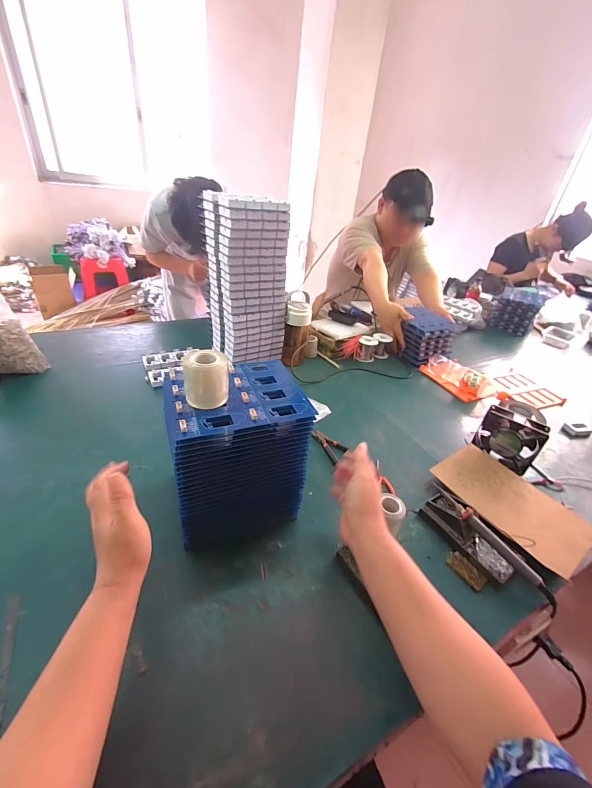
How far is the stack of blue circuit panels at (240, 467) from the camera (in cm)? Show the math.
Opposite edges: (240, 363), (239, 541)
Physical span ~ 28.9 cm
Span in pixels = sqrt((240 - 239)**2 + (541 - 363)**2) = 178 px
Focal length ~ 340 px
Distance from the camera = focal length * physical span / span in pixels = 340 * 28.9 / 178 = 55.2 cm
